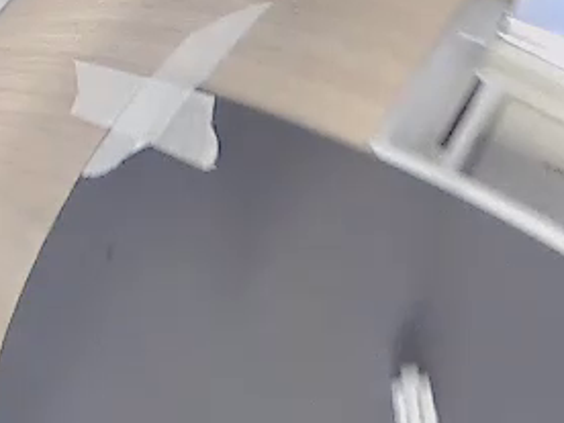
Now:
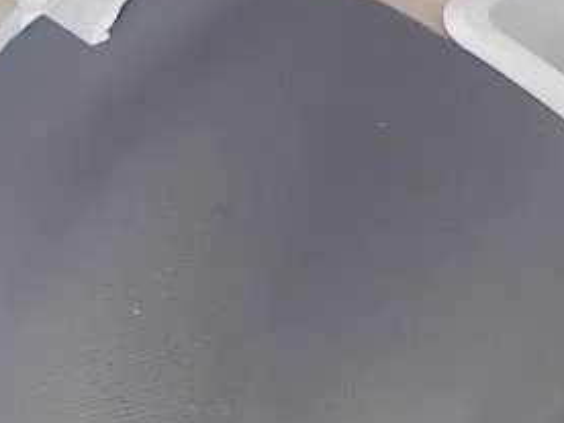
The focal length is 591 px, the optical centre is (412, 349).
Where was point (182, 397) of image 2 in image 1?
[292, 307]
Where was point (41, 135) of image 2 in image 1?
[187, 211]
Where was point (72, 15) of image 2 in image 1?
[177, 148]
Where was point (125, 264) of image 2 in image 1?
[256, 260]
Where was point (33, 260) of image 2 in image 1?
[200, 267]
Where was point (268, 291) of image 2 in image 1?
[322, 259]
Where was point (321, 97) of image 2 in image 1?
[327, 184]
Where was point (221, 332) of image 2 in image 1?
[305, 278]
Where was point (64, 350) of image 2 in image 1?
[227, 302]
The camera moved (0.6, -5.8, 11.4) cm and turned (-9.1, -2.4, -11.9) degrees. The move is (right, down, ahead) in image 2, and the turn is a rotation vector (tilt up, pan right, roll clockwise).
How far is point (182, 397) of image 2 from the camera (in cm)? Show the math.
Same point in image 1: (292, 307)
Lens distortion: too large to triangulate
Estimated depth ≈ 7.5 cm
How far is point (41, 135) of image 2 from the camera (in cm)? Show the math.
Same point in image 1: (187, 211)
Lens distortion: too large to triangulate
Estimated depth ≈ 7.1 cm
